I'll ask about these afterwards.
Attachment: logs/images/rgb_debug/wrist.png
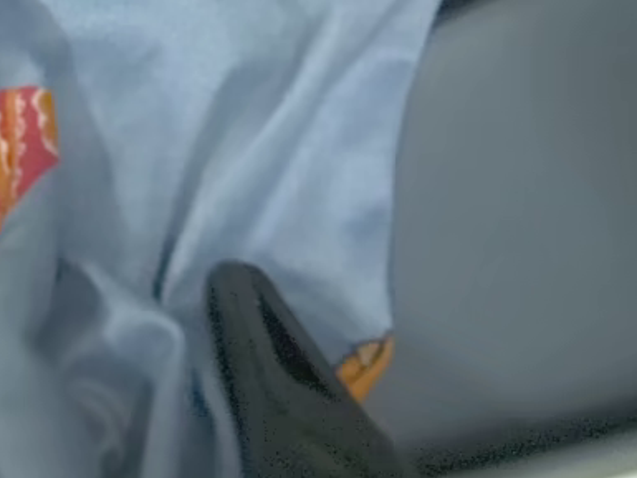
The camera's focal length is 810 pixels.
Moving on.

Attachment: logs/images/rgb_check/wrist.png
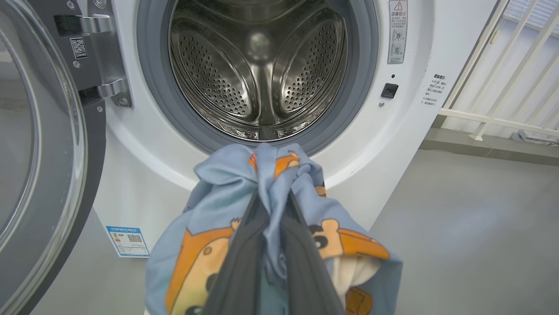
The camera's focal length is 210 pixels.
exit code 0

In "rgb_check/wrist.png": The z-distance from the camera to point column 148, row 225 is 0.419 m.
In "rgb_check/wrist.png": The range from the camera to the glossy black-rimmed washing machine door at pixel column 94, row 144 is 0.261 m.
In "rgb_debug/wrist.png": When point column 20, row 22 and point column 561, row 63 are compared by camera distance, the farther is point column 561, row 63.
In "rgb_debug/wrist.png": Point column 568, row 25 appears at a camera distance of 0.106 m.
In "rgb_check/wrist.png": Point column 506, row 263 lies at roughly 0.643 m from the camera.
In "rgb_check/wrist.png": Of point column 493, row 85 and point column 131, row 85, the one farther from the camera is point column 493, row 85.
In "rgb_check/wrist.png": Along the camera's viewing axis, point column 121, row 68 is 0.280 m out.
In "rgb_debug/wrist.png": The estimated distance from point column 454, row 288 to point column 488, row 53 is 0.029 m.
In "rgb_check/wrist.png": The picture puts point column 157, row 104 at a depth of 0.317 m.
